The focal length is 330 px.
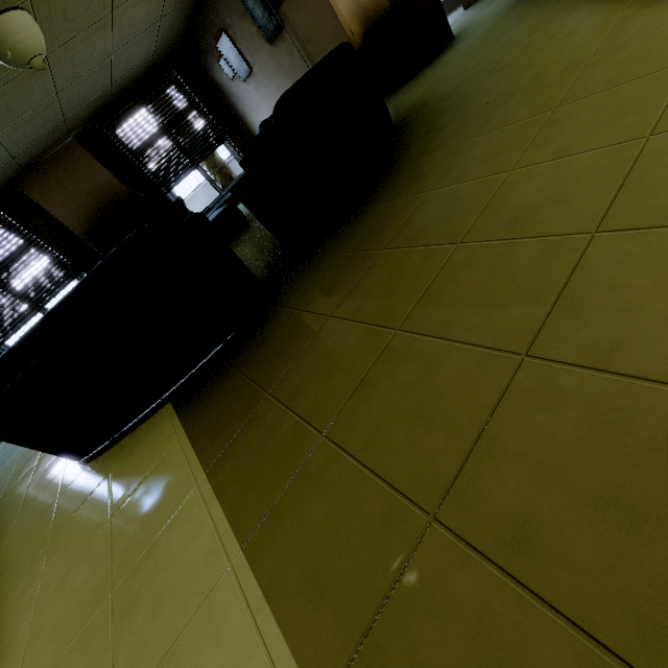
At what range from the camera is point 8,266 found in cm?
601

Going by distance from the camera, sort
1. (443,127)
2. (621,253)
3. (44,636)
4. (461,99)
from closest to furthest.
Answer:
(621,253) → (44,636) → (443,127) → (461,99)

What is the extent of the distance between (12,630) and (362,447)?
2090 millimetres

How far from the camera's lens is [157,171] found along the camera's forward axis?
22.9ft

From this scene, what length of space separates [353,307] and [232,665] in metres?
1.33

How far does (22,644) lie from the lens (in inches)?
59.7

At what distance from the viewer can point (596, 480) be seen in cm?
67

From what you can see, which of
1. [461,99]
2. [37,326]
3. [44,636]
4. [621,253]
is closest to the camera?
[621,253]

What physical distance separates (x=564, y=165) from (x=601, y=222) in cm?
47

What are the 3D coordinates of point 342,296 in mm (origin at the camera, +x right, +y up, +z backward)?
(48, 200, -1807)

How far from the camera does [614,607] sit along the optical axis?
0.55 m

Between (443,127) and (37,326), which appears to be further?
(443,127)

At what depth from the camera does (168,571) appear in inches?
49.0

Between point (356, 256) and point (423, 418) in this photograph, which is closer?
point (423, 418)

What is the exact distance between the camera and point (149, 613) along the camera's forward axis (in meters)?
1.17

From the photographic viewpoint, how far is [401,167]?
2.59 m

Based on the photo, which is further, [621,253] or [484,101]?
[484,101]

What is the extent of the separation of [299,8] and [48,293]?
21.3 ft

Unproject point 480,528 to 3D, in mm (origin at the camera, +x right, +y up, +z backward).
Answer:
(321, -427, -732)

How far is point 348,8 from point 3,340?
7.92 metres

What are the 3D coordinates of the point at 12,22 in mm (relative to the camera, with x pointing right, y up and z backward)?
(-2431, 2352, -2521)

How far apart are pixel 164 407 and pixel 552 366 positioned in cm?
234

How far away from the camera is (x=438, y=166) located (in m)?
2.16
